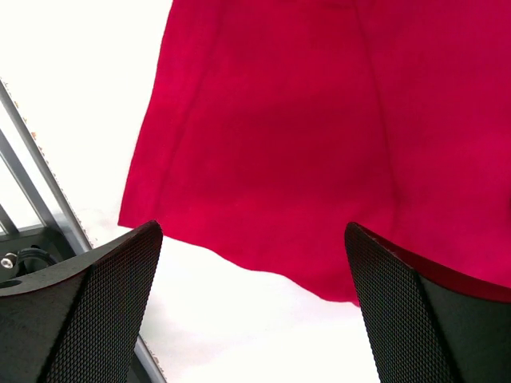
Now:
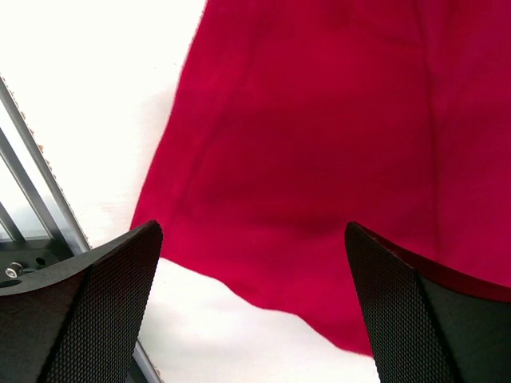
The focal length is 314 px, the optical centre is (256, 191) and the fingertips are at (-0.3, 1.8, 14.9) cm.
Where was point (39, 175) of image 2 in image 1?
[38, 174]
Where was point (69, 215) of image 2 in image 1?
[63, 203]
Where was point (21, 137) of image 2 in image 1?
[22, 139]
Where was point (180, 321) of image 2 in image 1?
[173, 305]
